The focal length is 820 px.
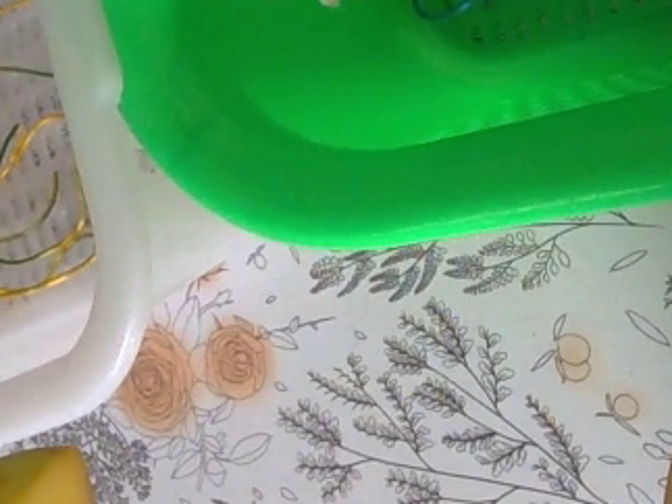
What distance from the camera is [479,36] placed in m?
0.230

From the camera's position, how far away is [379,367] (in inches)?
10.35

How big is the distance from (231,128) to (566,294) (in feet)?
0.361

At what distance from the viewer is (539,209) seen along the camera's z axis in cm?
13.2

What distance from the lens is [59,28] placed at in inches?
6.90

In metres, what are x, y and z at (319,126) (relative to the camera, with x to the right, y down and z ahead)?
(-0.004, -0.030, 0.188)

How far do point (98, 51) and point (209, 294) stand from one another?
133 millimetres

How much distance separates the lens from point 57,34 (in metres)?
0.175

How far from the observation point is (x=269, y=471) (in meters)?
0.290

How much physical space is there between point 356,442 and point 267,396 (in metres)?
0.037

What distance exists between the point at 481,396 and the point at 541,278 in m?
0.041

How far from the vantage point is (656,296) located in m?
0.216

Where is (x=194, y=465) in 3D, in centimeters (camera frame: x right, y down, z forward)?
(-5.1, 7.7, 30.7)

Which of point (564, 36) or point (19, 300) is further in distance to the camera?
point (19, 300)

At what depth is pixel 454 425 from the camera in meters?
0.251

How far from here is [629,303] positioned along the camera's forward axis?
0.722 feet

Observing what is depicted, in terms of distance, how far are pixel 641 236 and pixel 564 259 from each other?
0.073 feet

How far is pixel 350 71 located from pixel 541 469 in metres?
0.126

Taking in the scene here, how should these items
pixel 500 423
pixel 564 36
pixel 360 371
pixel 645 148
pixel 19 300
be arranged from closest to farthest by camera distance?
pixel 645 148 → pixel 564 36 → pixel 500 423 → pixel 360 371 → pixel 19 300

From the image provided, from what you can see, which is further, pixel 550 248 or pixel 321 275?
pixel 321 275

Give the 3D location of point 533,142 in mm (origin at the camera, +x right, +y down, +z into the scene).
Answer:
(33, -18, 133)

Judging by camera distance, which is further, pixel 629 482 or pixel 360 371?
pixel 360 371

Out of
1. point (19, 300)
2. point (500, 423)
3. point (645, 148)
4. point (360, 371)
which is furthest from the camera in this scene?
point (19, 300)
